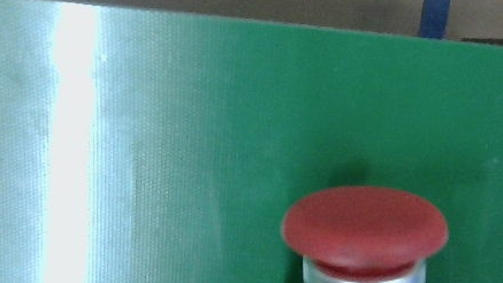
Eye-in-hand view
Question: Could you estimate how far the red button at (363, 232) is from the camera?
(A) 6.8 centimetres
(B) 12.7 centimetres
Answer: (B)

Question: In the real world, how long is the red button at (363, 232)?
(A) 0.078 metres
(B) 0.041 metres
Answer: (B)

